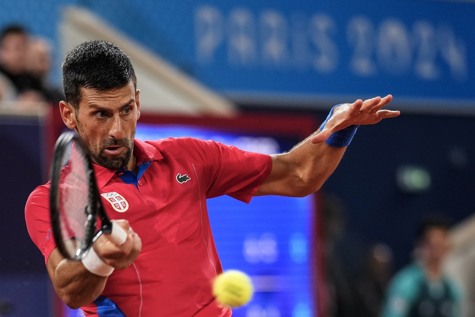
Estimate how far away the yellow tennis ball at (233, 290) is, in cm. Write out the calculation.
Edge pixels: (212, 288), (253, 288)
Real span ≈ 15.4 cm
Apparent span = 253 - 212 = 41 px
Focal length ≈ 1350 px
Distance from the camera = focal length × real span / apparent span = 1350 × 15.4 / 41 = 507.1 cm
